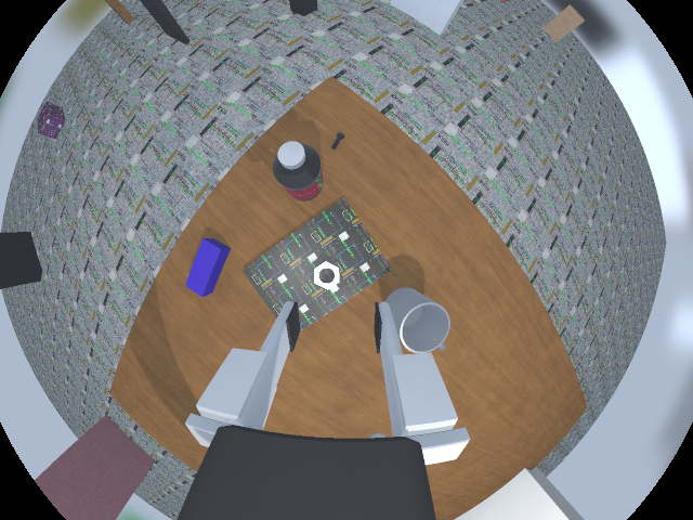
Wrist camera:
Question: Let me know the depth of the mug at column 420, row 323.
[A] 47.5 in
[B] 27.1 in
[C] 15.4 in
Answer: [C]

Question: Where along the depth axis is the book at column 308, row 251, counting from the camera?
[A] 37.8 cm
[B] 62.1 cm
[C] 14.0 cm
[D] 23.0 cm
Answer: [A]

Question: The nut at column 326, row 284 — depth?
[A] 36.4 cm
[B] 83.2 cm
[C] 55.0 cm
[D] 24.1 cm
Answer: [A]

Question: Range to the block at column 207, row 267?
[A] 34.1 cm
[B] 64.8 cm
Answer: [A]

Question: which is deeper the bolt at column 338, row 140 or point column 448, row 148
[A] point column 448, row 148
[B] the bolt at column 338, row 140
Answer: [A]

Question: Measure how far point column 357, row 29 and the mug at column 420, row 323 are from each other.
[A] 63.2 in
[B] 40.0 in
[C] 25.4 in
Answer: [A]

